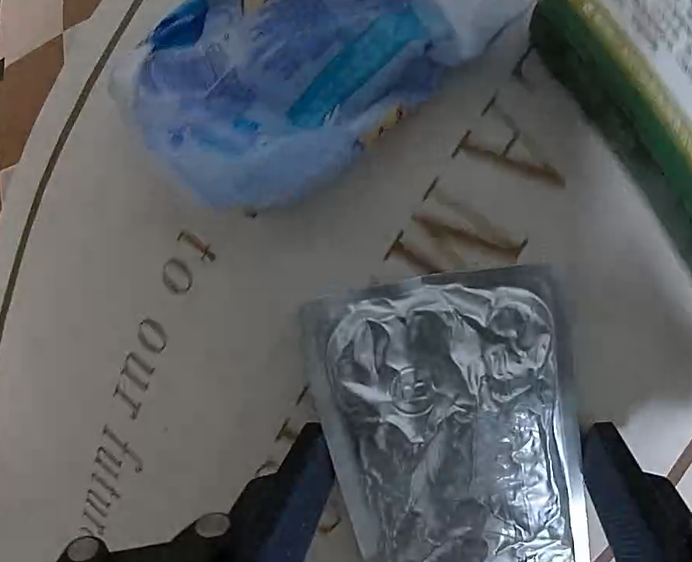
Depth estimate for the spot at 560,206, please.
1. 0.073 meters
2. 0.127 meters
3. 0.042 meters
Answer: 2.
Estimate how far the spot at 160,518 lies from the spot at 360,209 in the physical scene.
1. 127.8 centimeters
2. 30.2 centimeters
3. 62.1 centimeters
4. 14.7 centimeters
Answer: 4.
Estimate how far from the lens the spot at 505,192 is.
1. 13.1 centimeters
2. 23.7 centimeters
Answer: 1.
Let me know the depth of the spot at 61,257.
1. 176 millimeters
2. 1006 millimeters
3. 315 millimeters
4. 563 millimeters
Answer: 1.
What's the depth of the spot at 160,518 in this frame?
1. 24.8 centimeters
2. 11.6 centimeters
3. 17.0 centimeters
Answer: 3.
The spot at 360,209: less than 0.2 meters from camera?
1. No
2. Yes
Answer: 2.
